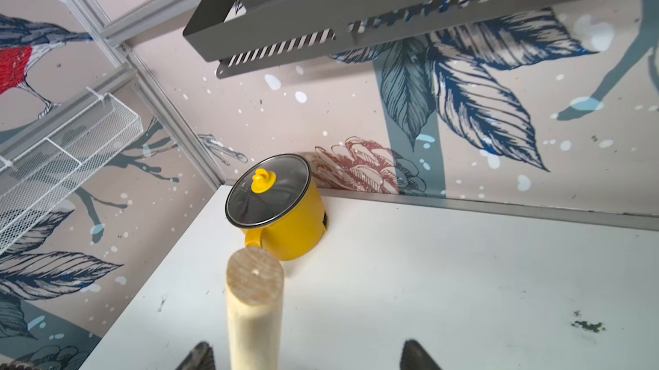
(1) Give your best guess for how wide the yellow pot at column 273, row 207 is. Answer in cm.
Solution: 15.6 centimetres
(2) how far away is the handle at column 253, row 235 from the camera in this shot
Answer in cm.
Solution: 46.6 centimetres
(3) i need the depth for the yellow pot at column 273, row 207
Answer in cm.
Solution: 48.1 centimetres
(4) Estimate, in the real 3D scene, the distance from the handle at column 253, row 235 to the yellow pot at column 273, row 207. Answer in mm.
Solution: 54 millimetres
